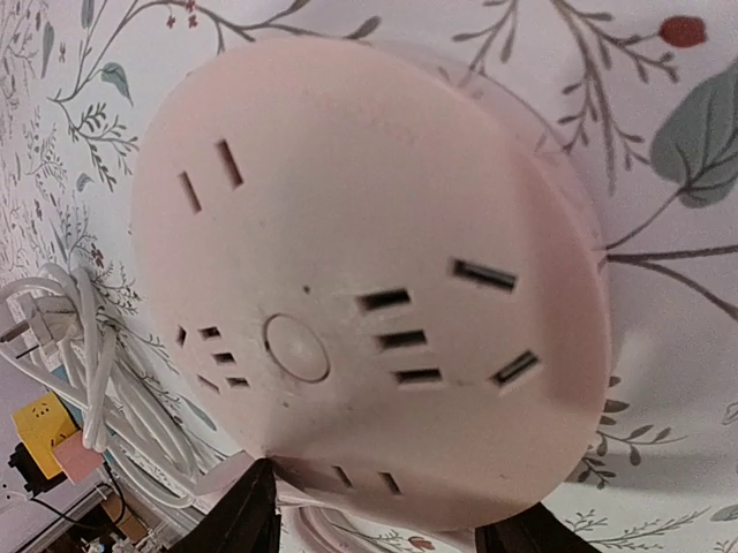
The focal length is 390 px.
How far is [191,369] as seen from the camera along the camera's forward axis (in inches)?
3.56

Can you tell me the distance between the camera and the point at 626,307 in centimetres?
6.4

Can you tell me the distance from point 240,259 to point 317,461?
0.049m

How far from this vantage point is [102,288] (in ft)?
0.586

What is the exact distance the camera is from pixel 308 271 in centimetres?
6.0

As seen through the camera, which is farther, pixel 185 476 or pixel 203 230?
pixel 185 476

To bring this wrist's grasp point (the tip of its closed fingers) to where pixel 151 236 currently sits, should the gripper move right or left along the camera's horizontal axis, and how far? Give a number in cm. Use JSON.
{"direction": "left", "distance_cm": 4.9}

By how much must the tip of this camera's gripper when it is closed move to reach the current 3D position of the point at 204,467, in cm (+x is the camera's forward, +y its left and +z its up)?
(11.6, 10.4, -6.7)

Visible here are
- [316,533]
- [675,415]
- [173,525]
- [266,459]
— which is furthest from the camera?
[173,525]

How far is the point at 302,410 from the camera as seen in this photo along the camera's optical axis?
7.6 centimetres

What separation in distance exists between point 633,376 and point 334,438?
0.208 ft

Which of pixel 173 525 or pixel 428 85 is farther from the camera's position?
pixel 173 525

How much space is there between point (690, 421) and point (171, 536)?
756 mm

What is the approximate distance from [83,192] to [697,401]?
0.234m

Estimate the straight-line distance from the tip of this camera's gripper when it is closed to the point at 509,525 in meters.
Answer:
0.038

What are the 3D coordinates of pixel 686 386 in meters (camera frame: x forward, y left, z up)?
(0.062, -0.066, -0.024)

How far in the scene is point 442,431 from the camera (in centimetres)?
6.2

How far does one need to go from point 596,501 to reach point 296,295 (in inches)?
3.83

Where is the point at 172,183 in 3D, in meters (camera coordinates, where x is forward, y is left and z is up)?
(0.067, 0.038, 0.017)

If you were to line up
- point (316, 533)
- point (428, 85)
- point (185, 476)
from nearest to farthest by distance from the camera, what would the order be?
point (428, 85) → point (316, 533) → point (185, 476)

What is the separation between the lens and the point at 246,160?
2.26 inches

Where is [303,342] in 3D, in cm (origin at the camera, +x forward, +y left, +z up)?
(6.7, 1.2, -1.2)

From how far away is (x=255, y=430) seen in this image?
8.8cm

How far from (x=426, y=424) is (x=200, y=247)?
0.052 m

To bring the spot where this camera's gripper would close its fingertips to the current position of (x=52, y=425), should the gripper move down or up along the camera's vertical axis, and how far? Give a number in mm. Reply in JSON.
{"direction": "down", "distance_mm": 94}

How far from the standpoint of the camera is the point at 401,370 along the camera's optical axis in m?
0.060

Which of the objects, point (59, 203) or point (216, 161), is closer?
point (216, 161)
